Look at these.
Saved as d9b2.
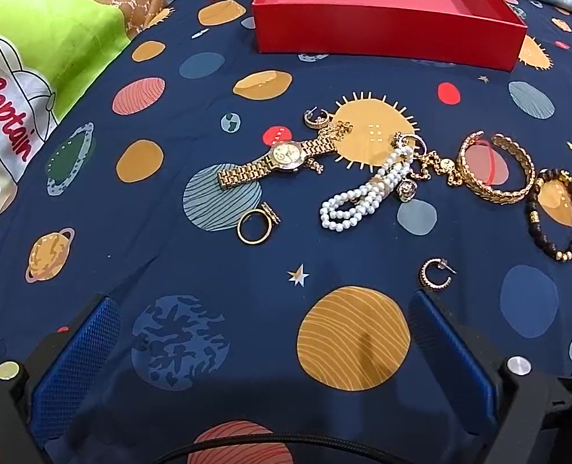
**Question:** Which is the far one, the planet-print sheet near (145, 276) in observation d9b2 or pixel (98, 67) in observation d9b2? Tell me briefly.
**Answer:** Pixel (98, 67) in observation d9b2, I'd say.

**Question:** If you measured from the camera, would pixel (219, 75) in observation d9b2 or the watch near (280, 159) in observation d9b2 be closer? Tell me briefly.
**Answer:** The watch near (280, 159) in observation d9b2, I think.

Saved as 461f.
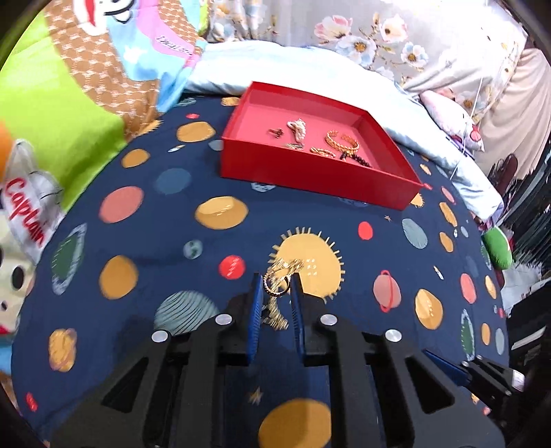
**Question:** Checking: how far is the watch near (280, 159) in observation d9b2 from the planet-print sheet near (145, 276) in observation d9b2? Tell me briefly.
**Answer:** Estimated: 105 millimeters.

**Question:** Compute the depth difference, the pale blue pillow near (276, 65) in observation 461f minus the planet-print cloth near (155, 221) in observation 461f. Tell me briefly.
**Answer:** The pale blue pillow near (276, 65) in observation 461f is 330 millimeters farther back.

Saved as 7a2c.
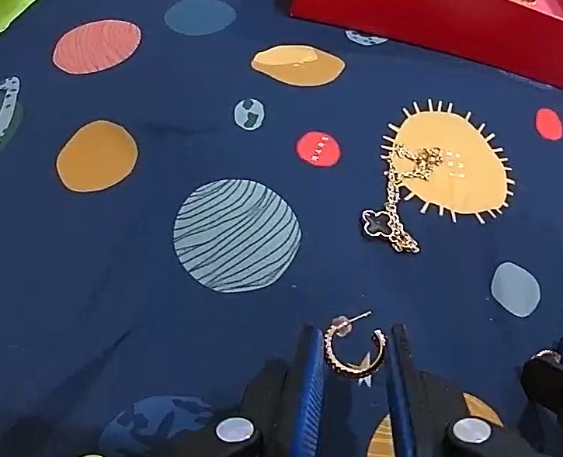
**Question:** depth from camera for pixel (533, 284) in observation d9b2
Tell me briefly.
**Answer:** Around 167 millimeters.

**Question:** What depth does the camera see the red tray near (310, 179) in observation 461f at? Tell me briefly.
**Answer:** Around 219 millimeters.

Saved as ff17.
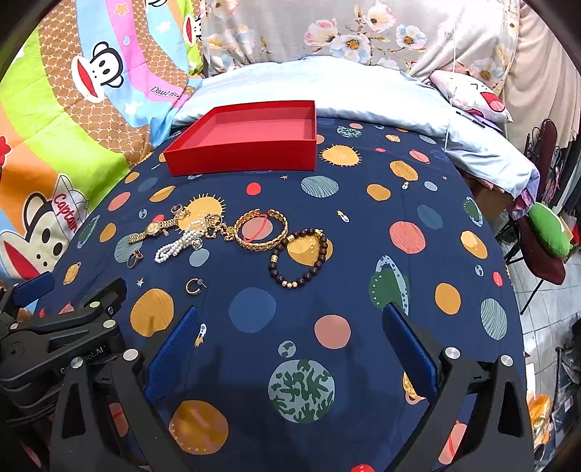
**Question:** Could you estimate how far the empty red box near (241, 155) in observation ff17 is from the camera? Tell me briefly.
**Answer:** Somewhere near 300 millimeters.

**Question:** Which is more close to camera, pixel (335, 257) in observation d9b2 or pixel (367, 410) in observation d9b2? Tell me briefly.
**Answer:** Closer: pixel (367, 410) in observation d9b2

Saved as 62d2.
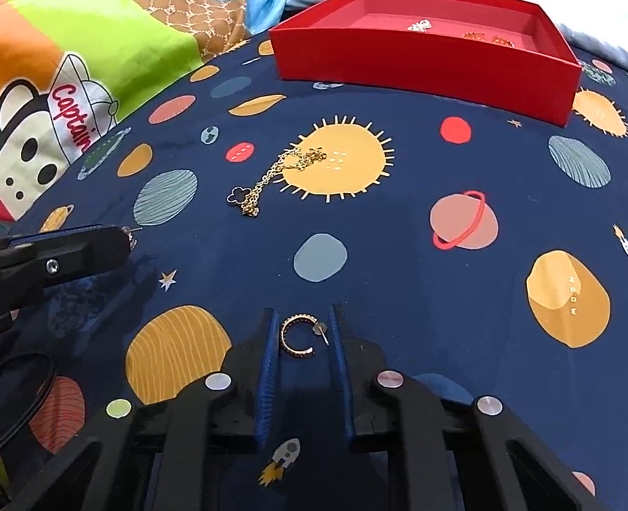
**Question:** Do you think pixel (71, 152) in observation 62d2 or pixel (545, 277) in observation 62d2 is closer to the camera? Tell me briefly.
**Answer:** That would be pixel (545, 277) in observation 62d2.

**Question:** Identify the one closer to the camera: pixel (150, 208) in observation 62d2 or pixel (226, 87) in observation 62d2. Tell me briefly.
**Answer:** Should be pixel (150, 208) in observation 62d2.

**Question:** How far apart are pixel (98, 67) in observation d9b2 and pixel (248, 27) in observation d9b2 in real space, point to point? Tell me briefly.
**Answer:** approx 162 millimeters

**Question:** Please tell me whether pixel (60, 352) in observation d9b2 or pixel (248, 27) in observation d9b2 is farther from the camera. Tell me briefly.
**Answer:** Pixel (248, 27) in observation d9b2 is more distant.

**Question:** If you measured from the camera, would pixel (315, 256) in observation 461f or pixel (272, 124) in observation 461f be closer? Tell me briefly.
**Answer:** Pixel (315, 256) in observation 461f is in front.

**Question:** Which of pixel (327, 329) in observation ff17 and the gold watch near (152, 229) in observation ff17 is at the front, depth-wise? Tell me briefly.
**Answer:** Pixel (327, 329) in observation ff17 is in front.

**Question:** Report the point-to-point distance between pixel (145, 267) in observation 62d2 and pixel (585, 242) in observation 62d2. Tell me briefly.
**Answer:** They're about 233 millimeters apart.

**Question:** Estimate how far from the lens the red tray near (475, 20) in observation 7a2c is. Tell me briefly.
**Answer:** Maybe 241 millimeters.

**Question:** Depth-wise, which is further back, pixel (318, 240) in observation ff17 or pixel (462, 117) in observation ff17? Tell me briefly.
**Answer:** Pixel (462, 117) in observation ff17 lies farther out.

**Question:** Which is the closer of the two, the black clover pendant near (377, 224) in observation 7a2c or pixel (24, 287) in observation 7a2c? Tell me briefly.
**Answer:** Pixel (24, 287) in observation 7a2c, it seems.

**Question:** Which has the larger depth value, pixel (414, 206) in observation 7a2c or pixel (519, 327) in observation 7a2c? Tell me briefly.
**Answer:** Pixel (414, 206) in observation 7a2c, it's more distant.

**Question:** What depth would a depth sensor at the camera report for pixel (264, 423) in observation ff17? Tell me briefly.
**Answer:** Close to 127 millimeters.

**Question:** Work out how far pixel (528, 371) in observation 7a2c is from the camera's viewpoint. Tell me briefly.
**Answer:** I'd estimate 154 millimeters.

